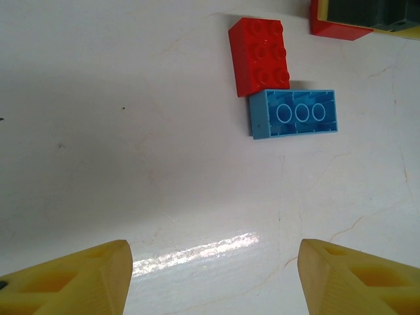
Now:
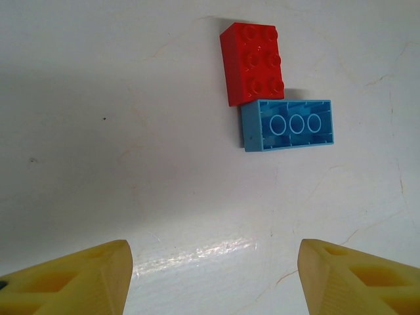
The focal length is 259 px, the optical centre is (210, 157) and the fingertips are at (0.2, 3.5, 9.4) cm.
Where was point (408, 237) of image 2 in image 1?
[413, 225]
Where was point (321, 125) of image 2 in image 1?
[326, 114]
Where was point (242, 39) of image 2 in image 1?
[250, 33]
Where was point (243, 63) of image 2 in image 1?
[251, 56]
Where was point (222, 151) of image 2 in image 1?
[231, 139]
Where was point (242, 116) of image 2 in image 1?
[250, 106]
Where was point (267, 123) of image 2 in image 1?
[274, 111]
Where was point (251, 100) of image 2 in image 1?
[259, 90]
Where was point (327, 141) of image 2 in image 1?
[331, 129]
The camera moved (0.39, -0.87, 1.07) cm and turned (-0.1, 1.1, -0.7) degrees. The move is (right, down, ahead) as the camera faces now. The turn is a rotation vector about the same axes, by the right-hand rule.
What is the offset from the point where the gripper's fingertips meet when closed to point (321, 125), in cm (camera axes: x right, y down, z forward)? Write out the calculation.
Same point in image 1: (326, 114)
Lens distortion: small
Corrected for the turn = (326, 114) rotated by (0.1, -1.1, 0.7) degrees = (321, 115)
Disparity in y = 115 - 125 = -10 px
Pixels from centre = 115 - 157 = -42 px
Depth = (focal length · move down - pixels from centre · move ahead) / disparity = (259 · (-0.87) - (-42) · 1.07) / (-10) = (-225.33 - (-44.94)) / (-10) = -180.39 / (-10) = 18.0 cm
Right of the camera = (x - centre x) · depth / focal length = (321 - 210) · 18.0 / 259 = 7.7 cm
Down from the camera = (y - centre y) · depth / focal length = (125 - 157) · 18.0 / 259 = -2.2 cm
From the fingertips = (right, down, depth) - fingertips = (7.7, -2.2, 18.0) - (0.2, 3.5, 9.4) = (7.5, -5.7, 8.6) cm
Would the fingertips close on that exact spot? no
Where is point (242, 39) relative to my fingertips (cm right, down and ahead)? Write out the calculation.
Same point in image 1: (250, 33)
Lens distortion: small
Corrected for the turn = (250, 33) rotated by (0.1, -1.1, 0.7) degrees = (246, 33)
Disparity in y = 33 - 39 = -6 px, too small to triangulate
Depth by eye ≈ 15.4 cm
Right of the camera = (x - centre x) · depth / focal length = (242 - 210) · 15.4 / 259 = 1.9 cm
Down from the camera = (y - centre y) · depth / focal length = (39 - 157) · 15.4 / 259 = -7.0 cm
From the fingertips = (right, down, depth) - fingertips = (1.9, -7.0, 15.4) - (0.2, 3.5, 9.4) = (1.7, -10.5, 6.0) cm
Would the fingertips close on that exact spot? no
